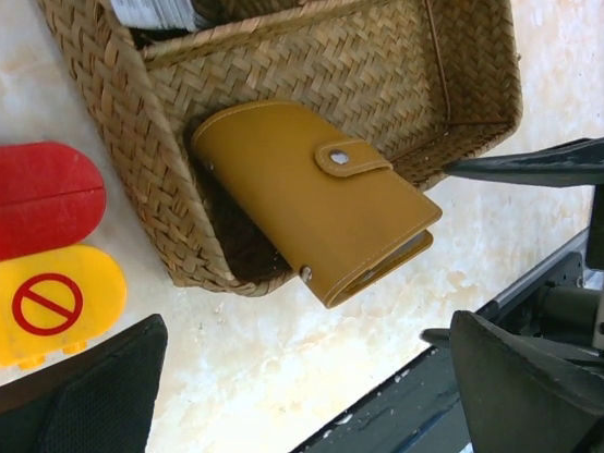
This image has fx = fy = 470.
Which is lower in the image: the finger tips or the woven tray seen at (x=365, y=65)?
the finger tips
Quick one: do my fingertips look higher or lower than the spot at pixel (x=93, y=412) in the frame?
higher
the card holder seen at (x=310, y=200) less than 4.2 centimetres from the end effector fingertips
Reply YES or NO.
NO
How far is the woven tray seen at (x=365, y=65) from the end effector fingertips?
approx. 21.5 centimetres
